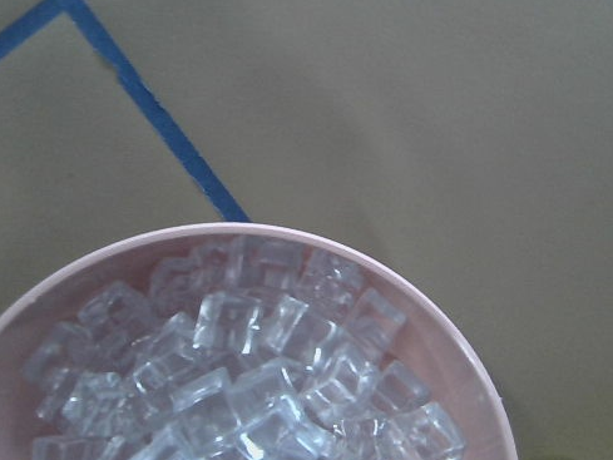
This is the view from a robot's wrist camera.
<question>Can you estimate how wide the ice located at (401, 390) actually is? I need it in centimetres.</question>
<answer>approximately 2.1 centimetres</answer>
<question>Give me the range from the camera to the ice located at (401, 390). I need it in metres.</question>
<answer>approximately 0.243 metres</answer>
